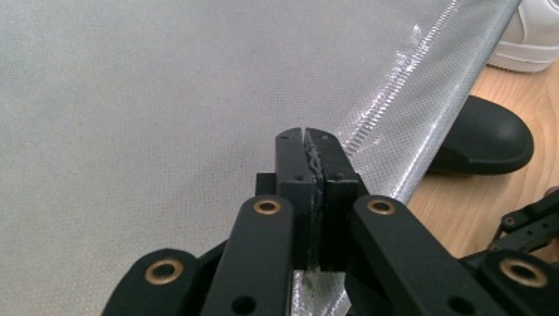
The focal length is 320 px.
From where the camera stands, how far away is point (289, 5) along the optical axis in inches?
6.97

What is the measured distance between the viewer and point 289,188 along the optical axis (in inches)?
3.18

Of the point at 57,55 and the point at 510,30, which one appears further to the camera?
the point at 510,30

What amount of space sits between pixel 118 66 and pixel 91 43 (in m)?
0.022

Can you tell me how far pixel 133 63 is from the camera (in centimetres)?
16.5

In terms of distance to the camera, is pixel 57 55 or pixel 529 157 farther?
pixel 529 157

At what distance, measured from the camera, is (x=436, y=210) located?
0.315 m

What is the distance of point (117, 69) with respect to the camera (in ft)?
0.533

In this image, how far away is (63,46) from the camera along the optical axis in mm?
166

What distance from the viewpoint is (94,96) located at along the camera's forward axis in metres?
0.155

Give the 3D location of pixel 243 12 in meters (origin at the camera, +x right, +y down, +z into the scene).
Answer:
(-0.020, -0.081, 0.177)

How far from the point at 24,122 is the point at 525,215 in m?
0.308

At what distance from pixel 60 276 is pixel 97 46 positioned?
0.119m

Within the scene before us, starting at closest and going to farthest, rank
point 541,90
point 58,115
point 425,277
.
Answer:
1. point 425,277
2. point 58,115
3. point 541,90

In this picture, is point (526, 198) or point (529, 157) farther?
point (526, 198)

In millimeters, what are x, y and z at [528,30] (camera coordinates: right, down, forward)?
(268, -137, 350)

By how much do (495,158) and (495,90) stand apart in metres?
0.141

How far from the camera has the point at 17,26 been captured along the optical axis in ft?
0.552

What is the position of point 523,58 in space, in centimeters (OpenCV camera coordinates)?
(28.6, -11.6, 38.1)

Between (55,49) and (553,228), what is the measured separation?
323mm

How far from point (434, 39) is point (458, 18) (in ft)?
0.052

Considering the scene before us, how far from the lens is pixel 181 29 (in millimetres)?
173

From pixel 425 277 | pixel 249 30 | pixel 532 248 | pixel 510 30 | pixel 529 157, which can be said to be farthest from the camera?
pixel 510 30
